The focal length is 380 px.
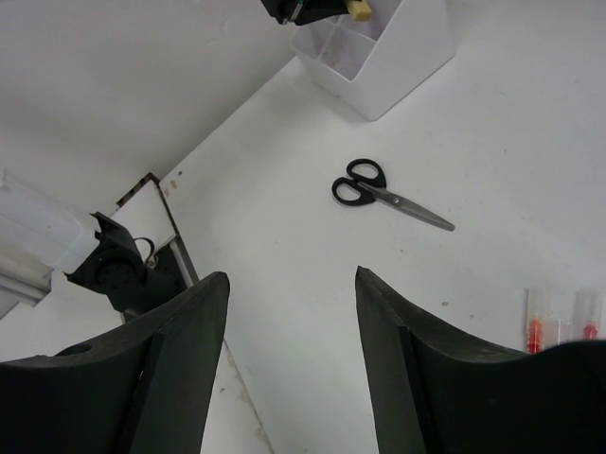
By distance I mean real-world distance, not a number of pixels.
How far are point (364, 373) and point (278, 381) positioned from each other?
0.297 ft

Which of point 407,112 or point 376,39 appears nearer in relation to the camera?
point 407,112

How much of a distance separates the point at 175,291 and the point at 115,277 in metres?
0.10

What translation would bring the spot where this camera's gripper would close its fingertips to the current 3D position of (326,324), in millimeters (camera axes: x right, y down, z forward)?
(27, 77, 230)

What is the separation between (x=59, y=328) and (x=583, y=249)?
724mm

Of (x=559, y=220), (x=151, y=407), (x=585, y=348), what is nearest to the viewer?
(x=585, y=348)

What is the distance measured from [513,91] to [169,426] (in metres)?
0.46

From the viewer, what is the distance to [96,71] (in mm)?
594

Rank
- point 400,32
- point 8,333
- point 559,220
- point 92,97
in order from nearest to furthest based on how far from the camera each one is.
1. point 559,220
2. point 400,32
3. point 92,97
4. point 8,333

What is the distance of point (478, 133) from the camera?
1.324 feet

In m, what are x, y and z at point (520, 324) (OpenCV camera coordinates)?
(0.171, 0.076, 0.294)

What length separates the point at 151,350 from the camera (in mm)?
76

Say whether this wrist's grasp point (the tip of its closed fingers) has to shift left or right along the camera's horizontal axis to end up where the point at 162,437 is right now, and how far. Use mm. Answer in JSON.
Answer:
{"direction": "left", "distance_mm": 26}

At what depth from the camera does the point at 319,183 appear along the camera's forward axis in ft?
1.60

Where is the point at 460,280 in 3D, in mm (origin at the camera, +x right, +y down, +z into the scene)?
(140, 46, 334)

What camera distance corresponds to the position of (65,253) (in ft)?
1.23

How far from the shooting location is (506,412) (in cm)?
4.4

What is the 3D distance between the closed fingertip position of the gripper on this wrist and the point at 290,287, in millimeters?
280

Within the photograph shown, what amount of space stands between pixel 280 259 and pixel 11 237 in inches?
10.63

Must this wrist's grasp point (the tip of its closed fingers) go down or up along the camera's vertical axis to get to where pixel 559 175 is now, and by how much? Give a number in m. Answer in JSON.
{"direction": "up", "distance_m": 0.069}

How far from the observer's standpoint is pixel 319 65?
51.4 cm

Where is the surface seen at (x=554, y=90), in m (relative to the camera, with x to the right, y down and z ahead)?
(0.260, -0.145, 0.385)

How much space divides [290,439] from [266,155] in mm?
390

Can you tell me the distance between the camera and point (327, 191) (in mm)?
473

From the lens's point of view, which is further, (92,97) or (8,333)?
(8,333)

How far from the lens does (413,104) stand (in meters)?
0.47

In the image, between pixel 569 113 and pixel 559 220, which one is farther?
pixel 569 113
